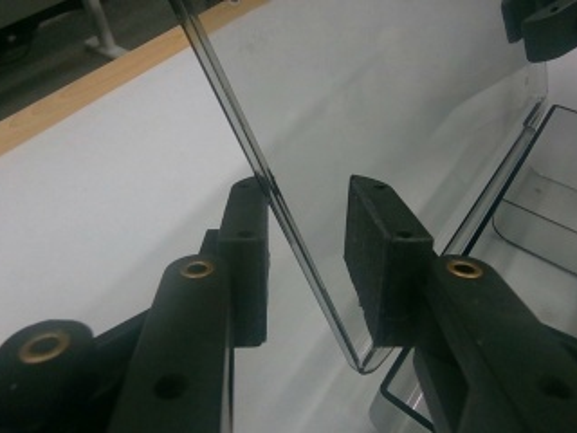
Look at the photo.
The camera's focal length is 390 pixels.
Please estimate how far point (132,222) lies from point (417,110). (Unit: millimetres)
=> I'd say 161 mm.
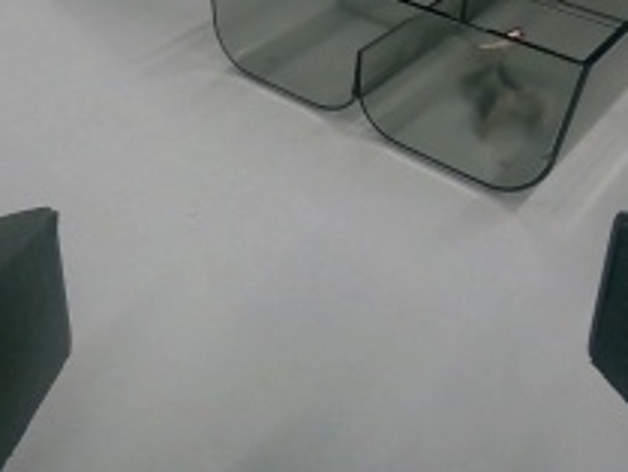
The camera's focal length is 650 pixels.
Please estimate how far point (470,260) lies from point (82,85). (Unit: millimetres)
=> I'd say 143 mm.
